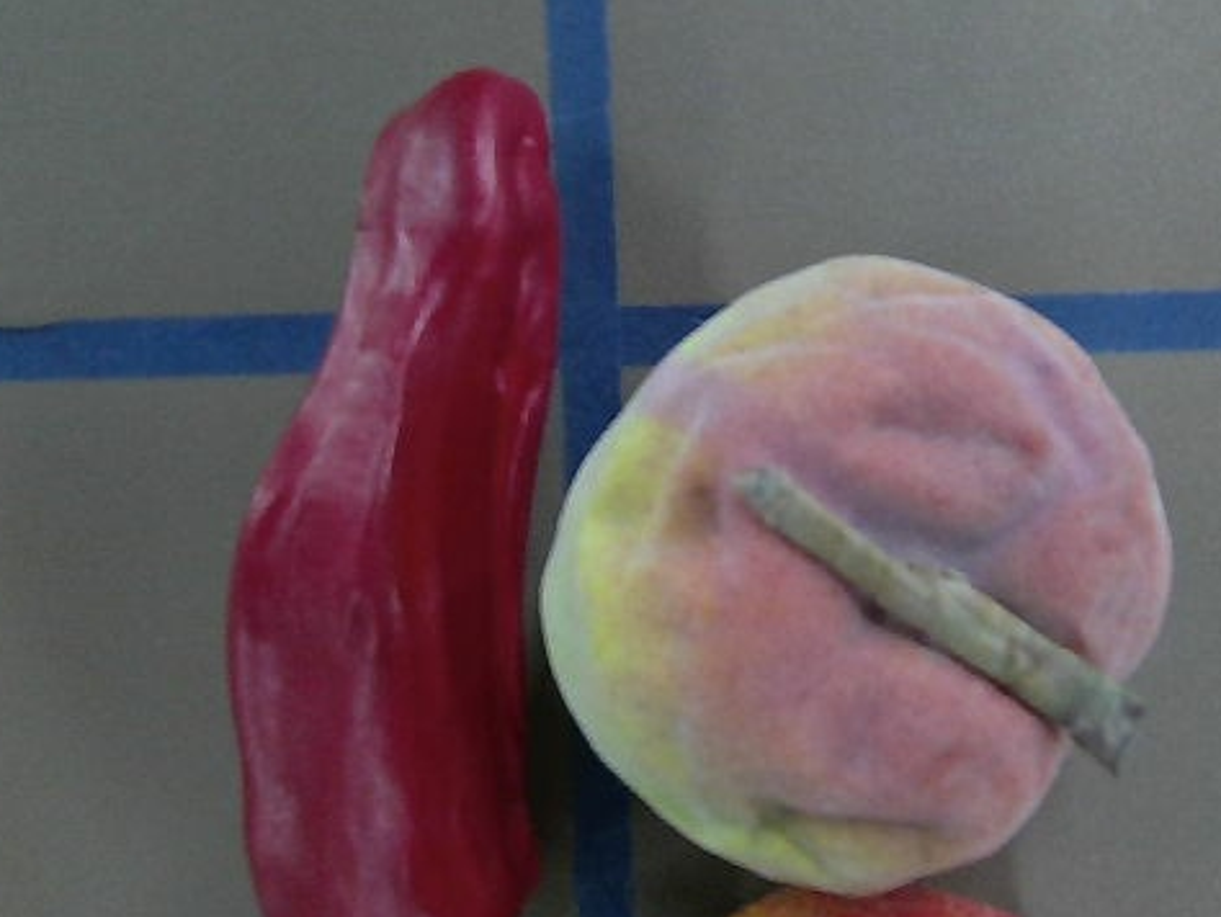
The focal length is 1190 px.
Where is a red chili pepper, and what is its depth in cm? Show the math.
Position in the image: (377, 588)
Opposite edges: (243, 526), (523, 536)
Span in the image = sqrt((523 - 243)^2 + (536 - 526)^2) = 280 px
Physical span: about 3.9 cm
Distance from the camera = focal length * physical span / span in the image = 1190 * 3.9 / 280 = 16.6 cm
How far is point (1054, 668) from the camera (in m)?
0.137
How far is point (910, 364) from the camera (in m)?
0.134
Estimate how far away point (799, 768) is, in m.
0.133
